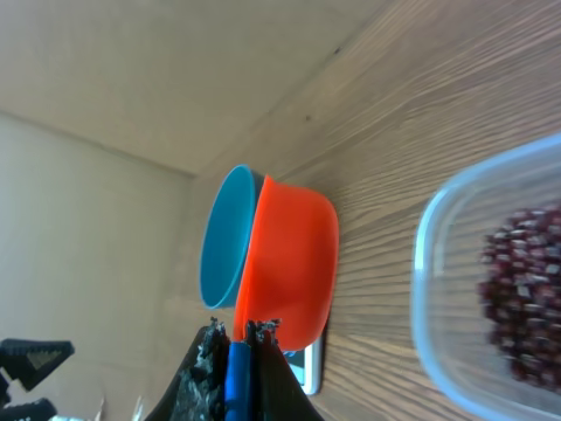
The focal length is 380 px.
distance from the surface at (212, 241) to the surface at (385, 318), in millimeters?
259
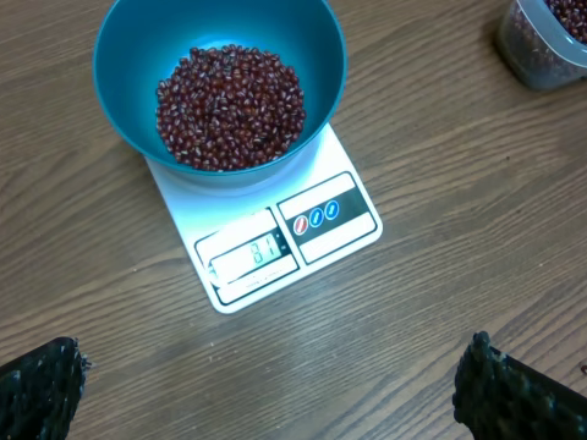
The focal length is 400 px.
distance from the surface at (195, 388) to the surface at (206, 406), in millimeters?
16
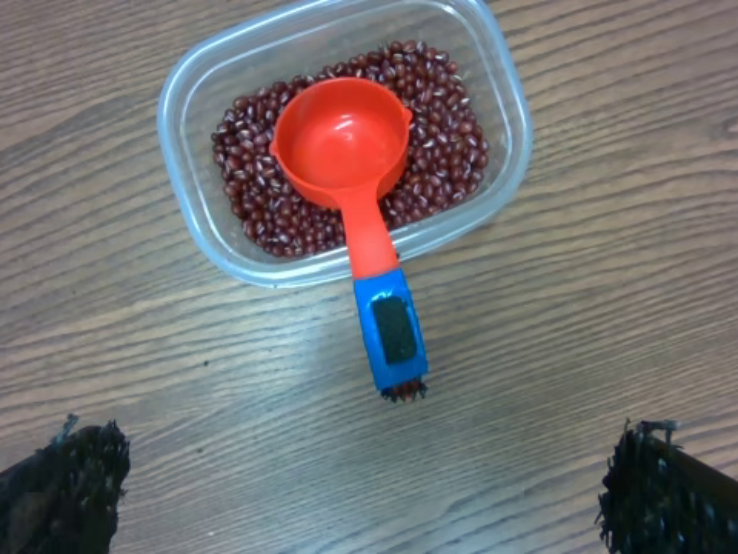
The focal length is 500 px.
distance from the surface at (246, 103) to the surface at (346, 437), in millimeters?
191
